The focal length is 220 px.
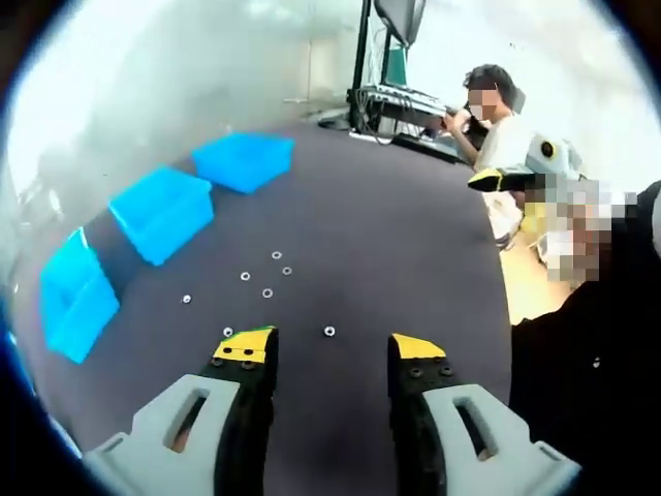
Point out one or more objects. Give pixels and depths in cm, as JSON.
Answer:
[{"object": "dark table", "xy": [392, 238], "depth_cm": 26.5}]

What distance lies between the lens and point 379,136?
56.5cm

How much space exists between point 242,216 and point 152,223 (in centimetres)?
12.2

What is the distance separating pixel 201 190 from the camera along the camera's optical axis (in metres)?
0.22

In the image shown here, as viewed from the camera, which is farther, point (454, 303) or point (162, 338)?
point (454, 303)

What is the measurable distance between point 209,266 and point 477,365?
11.22 inches

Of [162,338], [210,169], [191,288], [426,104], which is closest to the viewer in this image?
[162,338]

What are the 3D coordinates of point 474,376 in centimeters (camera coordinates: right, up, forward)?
(12.3, -12.2, 13.8)

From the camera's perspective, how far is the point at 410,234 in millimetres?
275

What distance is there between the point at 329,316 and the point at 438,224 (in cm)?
21.3

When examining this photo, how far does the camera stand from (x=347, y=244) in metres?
0.25

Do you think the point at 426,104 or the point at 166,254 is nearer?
the point at 166,254

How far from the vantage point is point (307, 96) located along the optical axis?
2.798ft

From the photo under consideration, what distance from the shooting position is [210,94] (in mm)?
421

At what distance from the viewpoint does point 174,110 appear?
34.5 cm

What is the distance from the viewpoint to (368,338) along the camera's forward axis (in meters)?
0.17

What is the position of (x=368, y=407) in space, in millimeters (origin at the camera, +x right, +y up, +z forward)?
(23, -122, 124)

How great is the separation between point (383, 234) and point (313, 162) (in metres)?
0.23
